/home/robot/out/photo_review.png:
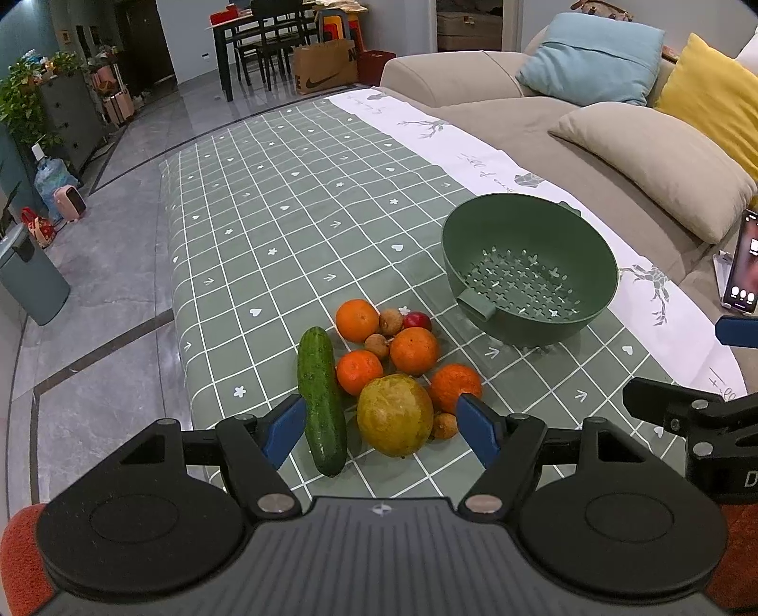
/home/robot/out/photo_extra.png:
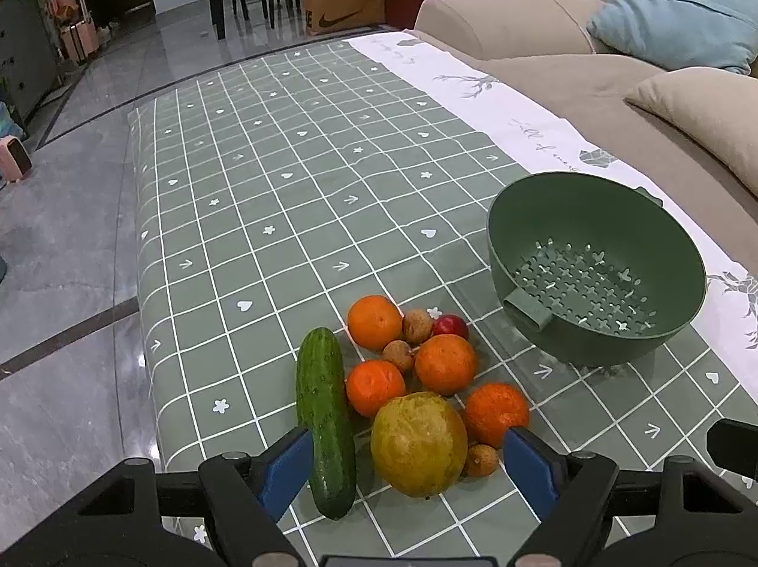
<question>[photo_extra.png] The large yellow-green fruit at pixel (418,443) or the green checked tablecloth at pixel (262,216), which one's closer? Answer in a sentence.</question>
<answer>It's the large yellow-green fruit.</answer>
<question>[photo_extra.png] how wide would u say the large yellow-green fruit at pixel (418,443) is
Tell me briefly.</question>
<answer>Roughly 61mm.</answer>
